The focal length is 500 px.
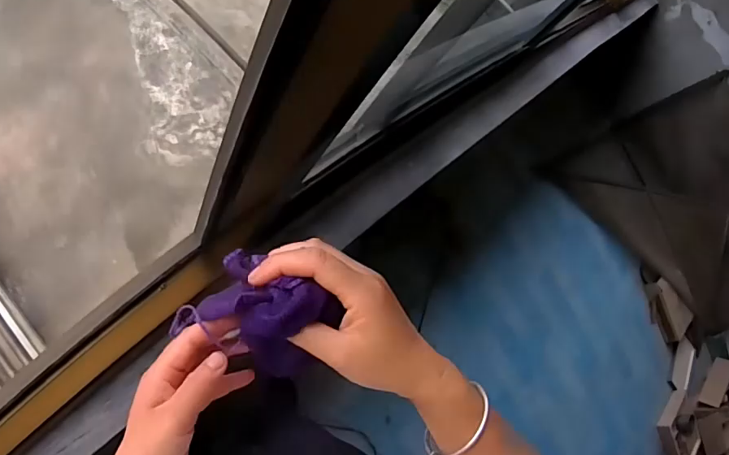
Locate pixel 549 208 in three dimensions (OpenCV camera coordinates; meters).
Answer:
(0.814, -0.117, 2.111)

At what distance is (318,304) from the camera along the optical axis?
317 millimetres

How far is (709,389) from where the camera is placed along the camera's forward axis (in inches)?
88.82

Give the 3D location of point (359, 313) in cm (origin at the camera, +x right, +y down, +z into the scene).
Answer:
(-0.3, 5.5, 32.0)

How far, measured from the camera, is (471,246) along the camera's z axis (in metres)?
1.800

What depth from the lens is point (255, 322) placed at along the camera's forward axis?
0.314 m

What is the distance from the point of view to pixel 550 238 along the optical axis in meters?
2.079

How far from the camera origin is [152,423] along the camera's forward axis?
28.9 cm

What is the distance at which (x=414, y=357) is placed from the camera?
1.091ft

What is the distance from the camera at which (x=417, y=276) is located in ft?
5.471

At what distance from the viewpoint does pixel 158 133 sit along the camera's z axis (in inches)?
207.45
